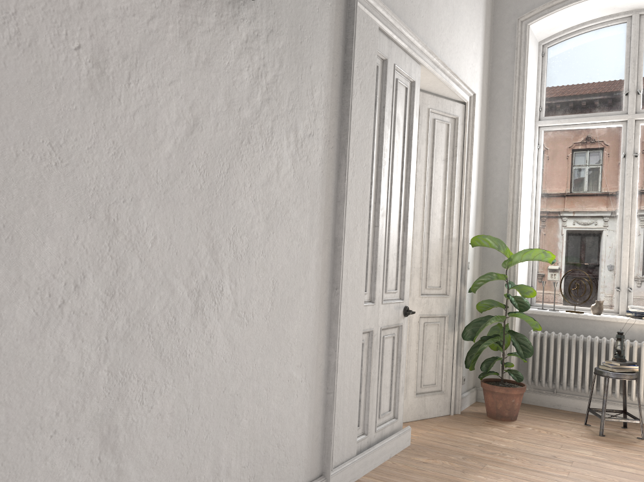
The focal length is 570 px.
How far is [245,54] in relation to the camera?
2.49 m

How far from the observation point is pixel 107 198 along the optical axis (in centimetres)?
190

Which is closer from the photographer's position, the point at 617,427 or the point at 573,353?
the point at 617,427

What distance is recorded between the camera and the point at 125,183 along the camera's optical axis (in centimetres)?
196

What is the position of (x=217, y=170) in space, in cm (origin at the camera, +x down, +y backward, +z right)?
(-29, -236, -43)

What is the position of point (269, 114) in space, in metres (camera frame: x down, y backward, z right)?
(-0.59, -2.65, -0.24)

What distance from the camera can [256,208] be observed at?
2592 mm

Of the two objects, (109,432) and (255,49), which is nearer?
(109,432)

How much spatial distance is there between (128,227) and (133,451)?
0.80 meters

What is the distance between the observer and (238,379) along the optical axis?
2.52 metres

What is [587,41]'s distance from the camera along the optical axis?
19.2 ft

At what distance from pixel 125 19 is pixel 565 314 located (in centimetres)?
491

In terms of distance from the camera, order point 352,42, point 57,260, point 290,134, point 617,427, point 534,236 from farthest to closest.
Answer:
point 534,236
point 617,427
point 352,42
point 290,134
point 57,260

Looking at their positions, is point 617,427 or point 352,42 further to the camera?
point 617,427

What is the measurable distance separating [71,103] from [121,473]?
125 centimetres

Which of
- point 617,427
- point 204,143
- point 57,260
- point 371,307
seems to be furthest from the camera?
point 617,427

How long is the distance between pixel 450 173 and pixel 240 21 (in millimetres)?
3074

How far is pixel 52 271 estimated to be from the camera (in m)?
1.73

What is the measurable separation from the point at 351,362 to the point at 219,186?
1550 millimetres

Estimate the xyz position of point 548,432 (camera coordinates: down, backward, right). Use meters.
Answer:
(1.59, -4.74, 1.87)

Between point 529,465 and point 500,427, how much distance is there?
91 cm

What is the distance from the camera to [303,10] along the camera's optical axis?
2869mm

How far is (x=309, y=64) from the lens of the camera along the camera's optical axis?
294cm
